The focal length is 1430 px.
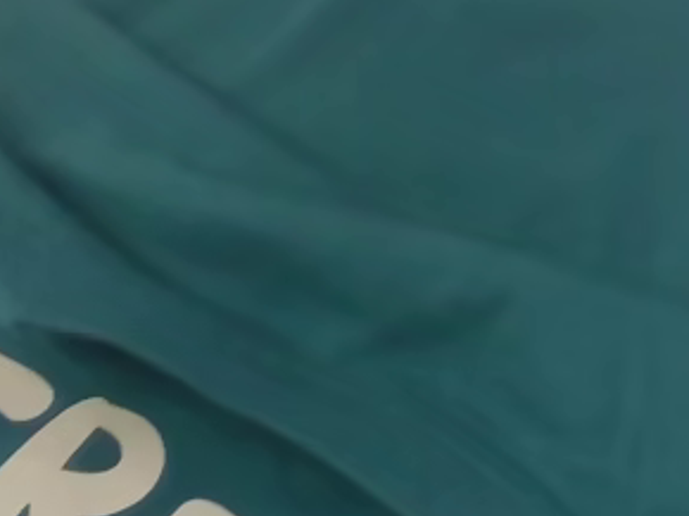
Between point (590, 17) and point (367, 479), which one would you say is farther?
point (590, 17)

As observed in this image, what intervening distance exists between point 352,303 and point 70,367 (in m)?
0.07

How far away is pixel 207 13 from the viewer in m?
0.42

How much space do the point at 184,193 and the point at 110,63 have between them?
54 millimetres

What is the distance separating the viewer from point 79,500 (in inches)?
13.01

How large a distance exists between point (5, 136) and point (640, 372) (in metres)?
0.18

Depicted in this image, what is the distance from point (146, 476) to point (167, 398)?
22mm

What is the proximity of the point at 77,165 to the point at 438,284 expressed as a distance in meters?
0.11

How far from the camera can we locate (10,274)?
0.37 metres

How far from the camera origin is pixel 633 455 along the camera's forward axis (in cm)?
32.5

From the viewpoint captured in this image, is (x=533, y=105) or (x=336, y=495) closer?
(x=336, y=495)

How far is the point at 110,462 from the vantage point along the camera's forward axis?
0.34 metres

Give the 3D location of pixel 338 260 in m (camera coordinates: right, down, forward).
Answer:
(-0.001, 0.001, 0.363)

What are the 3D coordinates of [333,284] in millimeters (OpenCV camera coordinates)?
(-3, 7, 359)

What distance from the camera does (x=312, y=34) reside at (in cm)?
41.4

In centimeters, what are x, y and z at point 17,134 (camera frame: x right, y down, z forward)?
(-8.9, -3.4, 40.0)

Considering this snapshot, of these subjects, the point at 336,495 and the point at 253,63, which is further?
the point at 253,63

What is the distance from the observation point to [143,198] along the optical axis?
383 mm

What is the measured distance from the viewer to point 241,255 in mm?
368

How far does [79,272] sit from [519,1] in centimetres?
14.8

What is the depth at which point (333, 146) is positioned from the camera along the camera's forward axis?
389mm
